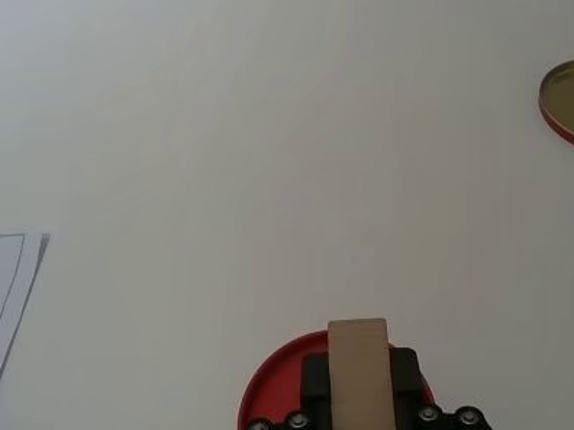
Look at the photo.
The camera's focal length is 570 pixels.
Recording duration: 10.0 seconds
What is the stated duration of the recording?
The stated duration of the recording is 10.0 seconds.
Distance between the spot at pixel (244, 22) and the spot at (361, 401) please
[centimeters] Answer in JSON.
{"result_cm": 22.9}
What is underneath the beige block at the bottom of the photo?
A red round object is underneath the beige block.
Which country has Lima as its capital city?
Lima is the capital city of Peru.
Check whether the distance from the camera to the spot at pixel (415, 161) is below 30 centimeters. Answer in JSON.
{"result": true}
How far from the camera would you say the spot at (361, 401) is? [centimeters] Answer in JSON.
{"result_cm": 15.1}
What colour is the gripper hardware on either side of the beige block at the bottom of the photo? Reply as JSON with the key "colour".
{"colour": "black"}
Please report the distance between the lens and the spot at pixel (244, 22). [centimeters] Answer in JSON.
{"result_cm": 31.4}
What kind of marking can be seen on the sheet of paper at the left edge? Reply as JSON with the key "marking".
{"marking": "thin drawn lines"}
